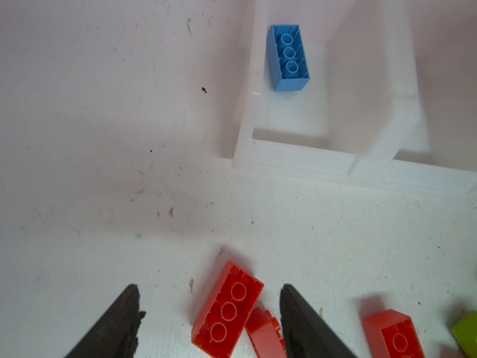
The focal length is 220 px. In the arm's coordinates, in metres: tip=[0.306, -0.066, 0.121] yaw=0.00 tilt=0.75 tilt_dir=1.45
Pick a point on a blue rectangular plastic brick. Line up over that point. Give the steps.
Blue rectangular plastic brick: at (284, 47)
Going straight down, the gripper lands at: (194, 268)
Gap right in the picture ≈ 0.093 m
Gap up in the picture ≈ 0.208 m
Picture right, in the arm's axes = (cos(yaw), sin(yaw)) = (cos(0.00), sin(0.00)) = (1.000, 0.000)
Picture up, in the arm's axes = (-sin(yaw), cos(yaw)) = (0.000, 1.000)
Move = gap right × picture right + gap up × picture up = 0.093 × (1.000, 0.000) + 0.208 × (0.000, 1.000) = (0.093, 0.208) m
Target = tip + move = (0.306, -0.066) + (0.093, 0.208) = (0.399, 0.142) m
Distance to move = √(0.093² + 0.208²) = 0.228 m
Lined up before moving (within 0.02 m)? 0.228 ≥ 0.02, so no
